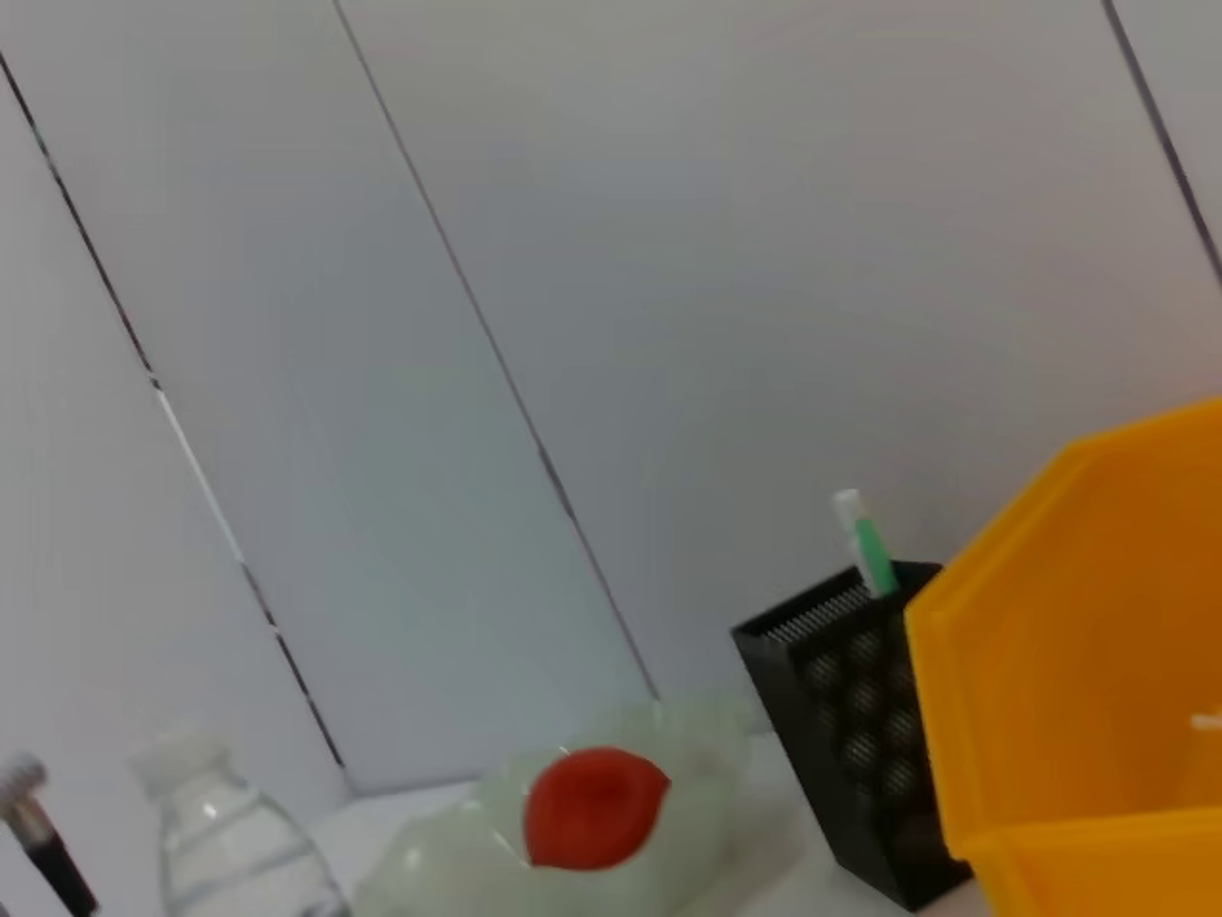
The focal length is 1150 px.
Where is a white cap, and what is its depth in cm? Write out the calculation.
Position in the image: (180, 755)
Edge pixels: (166, 733), (189, 777)
Span in pixels = sqrt((189 - 166)^2 + (777 - 733)^2) = 50 px
Real span: about 1.8 cm
Distance from the camera = focal length * real span / span in pixels = 1150 * 1.8 / 50 = 41.4 cm
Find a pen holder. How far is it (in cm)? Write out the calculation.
Position in the image: (825, 658)
Edge pixels: (826, 581), (964, 879)
Span in pixels = sqrt((964 - 826)^2 + (879 - 581)^2) = 328 px
Real span: about 13.1 cm
Distance from the camera = focal length * real span / span in pixels = 1150 * 13.1 / 328 = 45.9 cm
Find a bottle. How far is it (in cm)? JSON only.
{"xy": [239, 858], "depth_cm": 42.0}
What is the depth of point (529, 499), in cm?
76.1
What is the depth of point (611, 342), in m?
0.676
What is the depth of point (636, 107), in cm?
61.4
